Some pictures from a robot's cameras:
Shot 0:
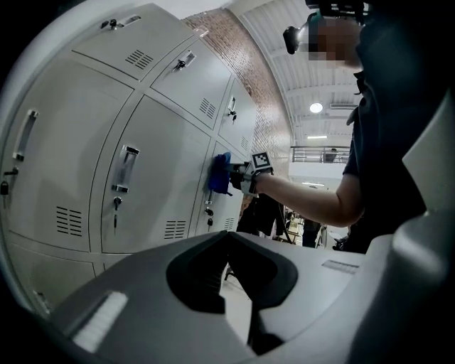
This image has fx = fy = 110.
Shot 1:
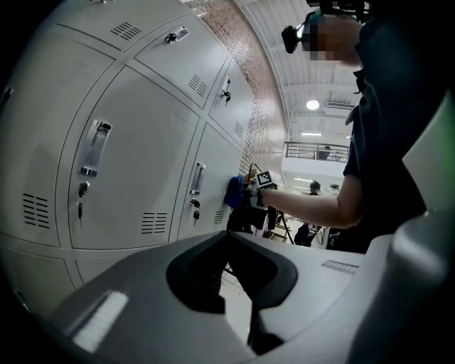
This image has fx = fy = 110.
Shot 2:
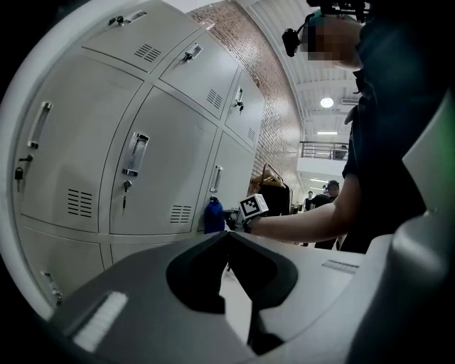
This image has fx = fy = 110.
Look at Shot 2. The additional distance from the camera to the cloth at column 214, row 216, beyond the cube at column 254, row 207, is 6.1 cm.
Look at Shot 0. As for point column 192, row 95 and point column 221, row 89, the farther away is point column 221, row 89.
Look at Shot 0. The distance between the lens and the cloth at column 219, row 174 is 40.8 cm.
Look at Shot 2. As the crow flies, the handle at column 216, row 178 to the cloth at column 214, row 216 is 14.6 cm.
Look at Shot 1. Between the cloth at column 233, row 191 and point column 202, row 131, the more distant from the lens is the cloth at column 233, row 191.
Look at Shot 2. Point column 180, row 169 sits 31.5 cm from the camera.
